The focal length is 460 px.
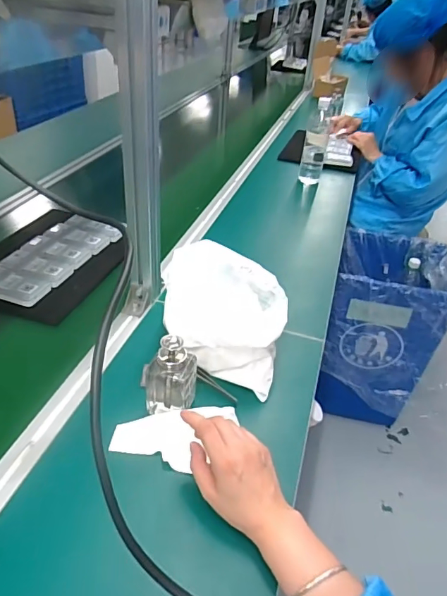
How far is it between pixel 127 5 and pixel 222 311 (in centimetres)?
41.0

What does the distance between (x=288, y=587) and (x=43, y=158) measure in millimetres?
1519

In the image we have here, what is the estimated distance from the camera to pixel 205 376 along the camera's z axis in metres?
0.655

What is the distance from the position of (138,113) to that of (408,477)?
4.867 ft

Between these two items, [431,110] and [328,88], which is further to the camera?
[328,88]

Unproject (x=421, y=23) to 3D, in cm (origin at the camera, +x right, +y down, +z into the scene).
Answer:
(48.4, -67.0, 111.9)

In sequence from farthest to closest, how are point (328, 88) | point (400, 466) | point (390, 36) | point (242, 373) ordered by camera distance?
point (328, 88)
point (400, 466)
point (390, 36)
point (242, 373)

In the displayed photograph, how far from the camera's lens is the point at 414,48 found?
3.992 feet

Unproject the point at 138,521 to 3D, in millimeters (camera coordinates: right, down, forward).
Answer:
(-97, 256, 526)

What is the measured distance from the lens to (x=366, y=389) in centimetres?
136.4

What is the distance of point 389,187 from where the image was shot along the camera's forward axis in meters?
1.428

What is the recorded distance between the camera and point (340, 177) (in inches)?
51.52

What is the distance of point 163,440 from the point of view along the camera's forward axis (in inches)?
22.33

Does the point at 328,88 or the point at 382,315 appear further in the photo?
the point at 328,88

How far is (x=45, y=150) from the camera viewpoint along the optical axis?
5.116 feet

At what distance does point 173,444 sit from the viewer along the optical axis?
563 mm

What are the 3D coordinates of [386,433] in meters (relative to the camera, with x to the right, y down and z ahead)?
(0.547, 0.457, 1.544)

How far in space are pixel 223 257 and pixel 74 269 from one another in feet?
0.980

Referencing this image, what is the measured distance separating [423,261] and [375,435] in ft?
1.971

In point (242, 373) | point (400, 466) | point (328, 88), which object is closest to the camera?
point (242, 373)

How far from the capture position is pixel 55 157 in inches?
61.79

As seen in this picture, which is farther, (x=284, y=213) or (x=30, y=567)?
(x=284, y=213)

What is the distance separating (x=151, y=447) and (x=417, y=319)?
0.921 metres
